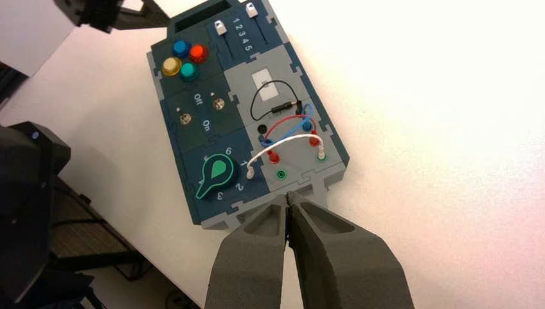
[INFO] est. distance pixel (520,229) to pixel (92,194) (inches): 26.6
[INFO] depth at pixel (518,207) (inches): 14.5
[INFO] lens-to-pixel (92,194) distance (inches): 19.6
[INFO] range to pixel (72,121) (inches): 21.8
[INFO] estimated 3D distance, pixel (22,279) to pixel (72,121) (inches): 12.5
